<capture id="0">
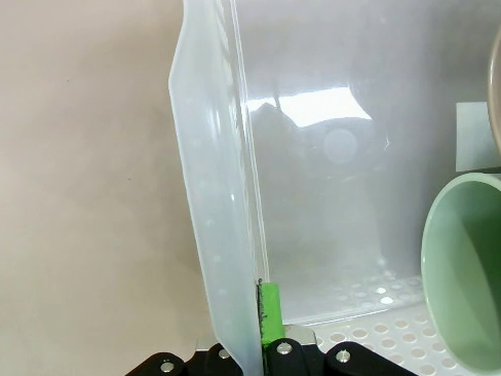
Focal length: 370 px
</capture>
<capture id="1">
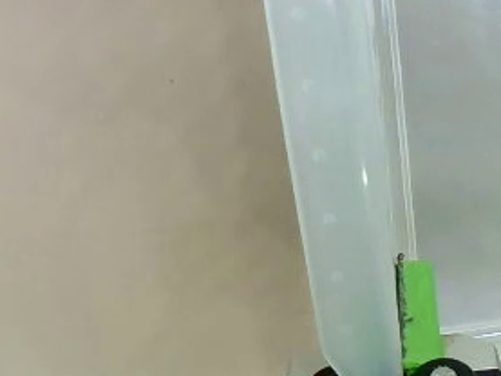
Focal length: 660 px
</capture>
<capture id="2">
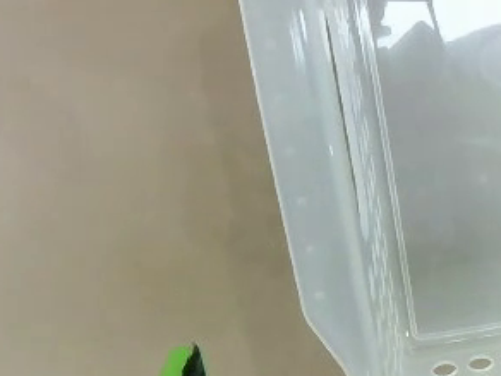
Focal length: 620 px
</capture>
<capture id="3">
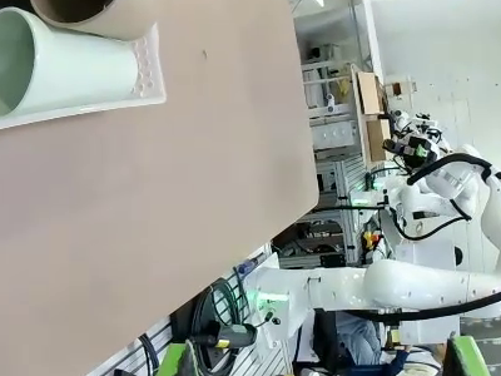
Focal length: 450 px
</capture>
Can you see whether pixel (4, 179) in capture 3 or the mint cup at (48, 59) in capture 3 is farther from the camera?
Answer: pixel (4, 179) in capture 3
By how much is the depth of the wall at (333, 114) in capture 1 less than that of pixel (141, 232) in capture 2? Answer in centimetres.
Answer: 12.5 centimeters
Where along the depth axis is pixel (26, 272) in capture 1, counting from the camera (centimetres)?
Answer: 20.4 centimeters
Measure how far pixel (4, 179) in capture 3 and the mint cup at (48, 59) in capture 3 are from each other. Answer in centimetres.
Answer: 11.7 centimeters
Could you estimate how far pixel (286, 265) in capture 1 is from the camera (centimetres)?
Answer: 18.9 centimeters
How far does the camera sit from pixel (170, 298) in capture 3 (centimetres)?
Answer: 55.7 centimeters
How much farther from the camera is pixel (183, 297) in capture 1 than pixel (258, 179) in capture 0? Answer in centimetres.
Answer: 3.4 centimeters
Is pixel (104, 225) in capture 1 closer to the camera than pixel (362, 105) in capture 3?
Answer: yes
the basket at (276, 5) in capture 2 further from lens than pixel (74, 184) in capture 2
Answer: no
